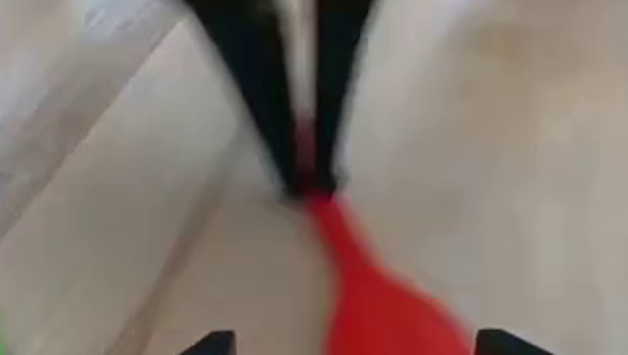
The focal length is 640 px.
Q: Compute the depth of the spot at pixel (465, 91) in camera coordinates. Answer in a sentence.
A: The depth is 10.1 inches.
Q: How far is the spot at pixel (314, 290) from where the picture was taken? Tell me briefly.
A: 6.5 inches from the camera.
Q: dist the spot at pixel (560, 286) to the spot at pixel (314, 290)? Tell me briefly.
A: 2.9 inches or so.
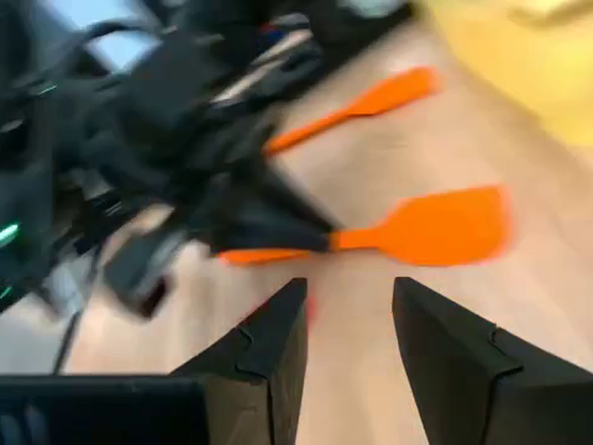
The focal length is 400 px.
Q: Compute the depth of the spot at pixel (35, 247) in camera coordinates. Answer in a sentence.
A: The depth is 9.1 inches.
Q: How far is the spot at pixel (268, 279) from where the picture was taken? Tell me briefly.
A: 10.5 inches from the camera.
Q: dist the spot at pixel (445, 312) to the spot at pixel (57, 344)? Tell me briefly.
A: 16.2 inches or so.
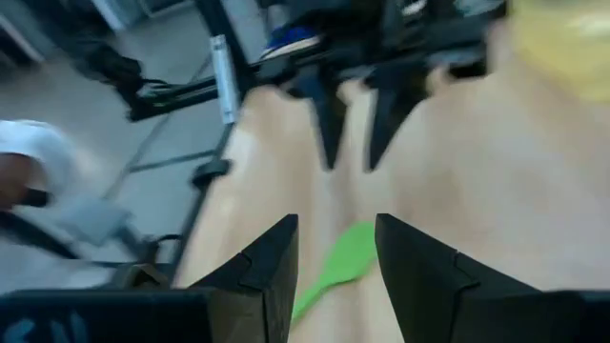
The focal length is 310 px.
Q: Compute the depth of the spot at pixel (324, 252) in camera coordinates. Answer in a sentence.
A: The depth is 10.9 inches.
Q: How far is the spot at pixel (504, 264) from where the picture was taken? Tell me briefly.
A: 8.8 inches from the camera.
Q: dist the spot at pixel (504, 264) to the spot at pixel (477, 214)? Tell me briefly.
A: 1.9 inches or so.
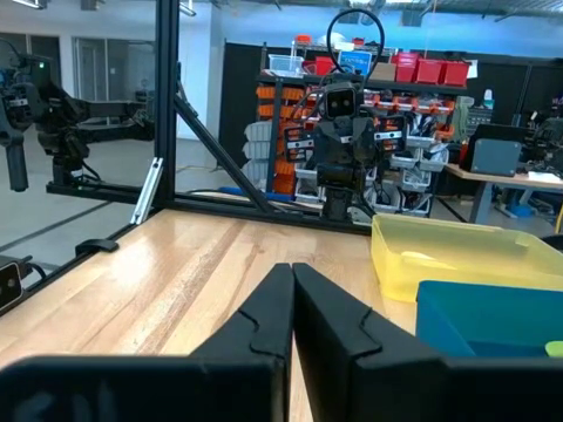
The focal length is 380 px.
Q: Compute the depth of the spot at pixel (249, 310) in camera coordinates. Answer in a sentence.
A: The depth is 2.9 inches.
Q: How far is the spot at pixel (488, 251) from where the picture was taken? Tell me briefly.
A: 26.1 inches from the camera.
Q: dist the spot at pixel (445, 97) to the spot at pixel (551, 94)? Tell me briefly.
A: 101.3 inches or so.
